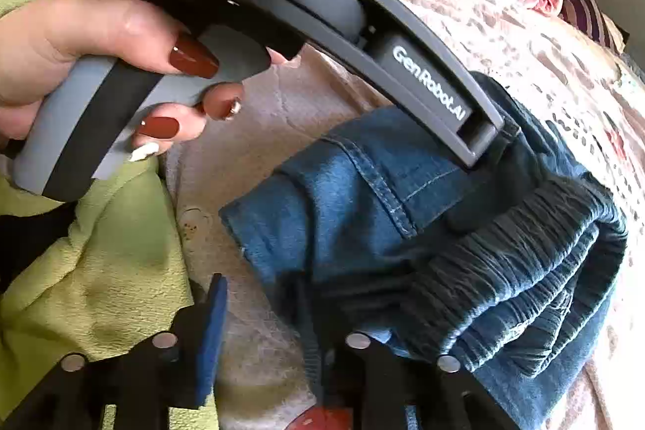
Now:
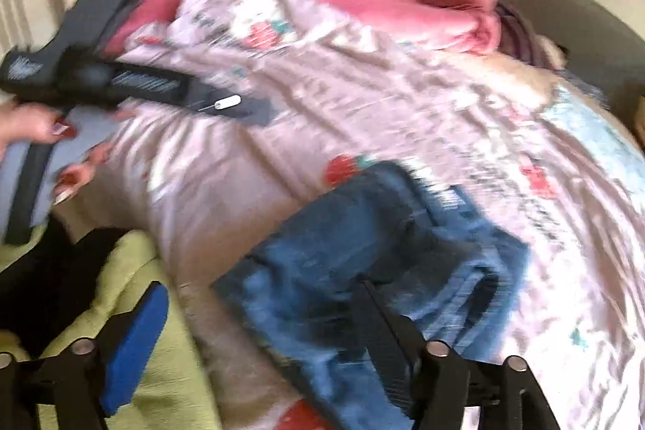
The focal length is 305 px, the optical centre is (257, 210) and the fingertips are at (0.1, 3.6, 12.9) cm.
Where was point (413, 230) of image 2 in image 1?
[513, 156]
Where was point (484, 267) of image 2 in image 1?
[606, 223]
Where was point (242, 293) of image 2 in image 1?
[266, 224]
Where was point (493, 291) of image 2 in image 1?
[615, 261]
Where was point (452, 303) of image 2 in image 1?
[560, 272]
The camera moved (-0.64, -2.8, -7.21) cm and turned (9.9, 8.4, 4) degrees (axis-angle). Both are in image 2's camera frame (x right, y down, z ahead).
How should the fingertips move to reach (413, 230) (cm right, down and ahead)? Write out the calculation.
Match in image 1: (513, 156)
Lens distortion: too large to triangulate
Depth by eye ≈ 19.3 cm
Right of the camera ≈ 11.0 cm
Down from the camera ≈ 1.4 cm
Offset = (right, down, depth) − fingertips = (11.0, 1.4, 19.3) − (0.1, 3.6, 12.9) = (10.9, -2.2, 6.4) cm
Between the fingers? no
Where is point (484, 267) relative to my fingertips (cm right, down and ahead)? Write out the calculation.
Match in image 1: (606, 223)
Lens distortion: too large to triangulate
Depth by eye ≈ 15.8 cm
Right of the camera ≈ 15.1 cm
Down from the camera ≈ 3.8 cm
Offset = (right, down, depth) − fingertips = (15.1, 3.8, 15.8) − (0.1, 3.6, 12.9) = (15.0, 0.2, 2.9) cm
Between the fingers? no
